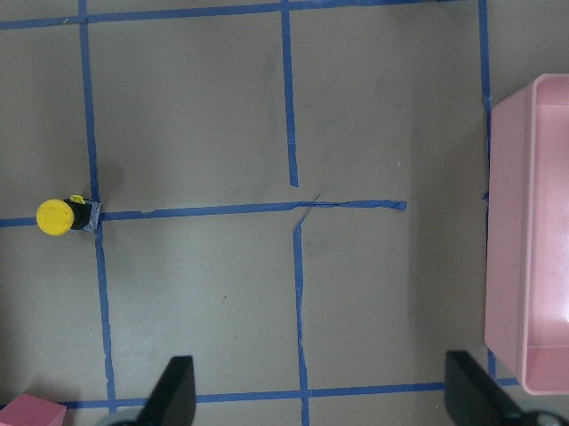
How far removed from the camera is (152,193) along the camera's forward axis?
50.2cm

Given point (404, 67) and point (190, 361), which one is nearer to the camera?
point (190, 361)

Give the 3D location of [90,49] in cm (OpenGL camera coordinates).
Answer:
(-23.3, 19.8, -49.1)

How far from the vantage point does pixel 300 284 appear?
508mm

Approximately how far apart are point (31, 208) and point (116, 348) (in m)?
0.202

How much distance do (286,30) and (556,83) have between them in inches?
11.64

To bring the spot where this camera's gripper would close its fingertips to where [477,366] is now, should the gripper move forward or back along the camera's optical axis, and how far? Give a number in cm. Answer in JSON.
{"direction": "back", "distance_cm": 2.9}

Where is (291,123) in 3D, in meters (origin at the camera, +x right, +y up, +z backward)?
(0.007, 0.109, -0.496)

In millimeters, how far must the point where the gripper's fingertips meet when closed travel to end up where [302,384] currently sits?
387

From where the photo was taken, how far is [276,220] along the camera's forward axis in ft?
1.650

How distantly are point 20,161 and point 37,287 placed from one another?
0.156 meters

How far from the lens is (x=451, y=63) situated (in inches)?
19.30

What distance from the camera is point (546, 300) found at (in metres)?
0.506

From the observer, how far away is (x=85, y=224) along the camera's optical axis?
0.473m

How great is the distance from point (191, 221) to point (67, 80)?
0.225m

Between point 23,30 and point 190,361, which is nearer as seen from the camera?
point 190,361

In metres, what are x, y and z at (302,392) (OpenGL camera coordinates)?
(0.021, -0.223, -0.516)

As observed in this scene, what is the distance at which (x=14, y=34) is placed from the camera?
0.490m

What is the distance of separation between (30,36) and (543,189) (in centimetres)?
64.3

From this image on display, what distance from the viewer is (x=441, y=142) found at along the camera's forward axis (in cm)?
49.6

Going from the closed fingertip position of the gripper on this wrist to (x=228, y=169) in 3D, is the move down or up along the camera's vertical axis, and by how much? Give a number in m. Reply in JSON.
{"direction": "up", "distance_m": 0.112}

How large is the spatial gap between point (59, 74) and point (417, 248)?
18.94 inches

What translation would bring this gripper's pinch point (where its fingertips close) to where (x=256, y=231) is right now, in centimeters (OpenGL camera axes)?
(-4.8, 3.7, -34.4)

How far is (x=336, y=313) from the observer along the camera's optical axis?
20.06 inches
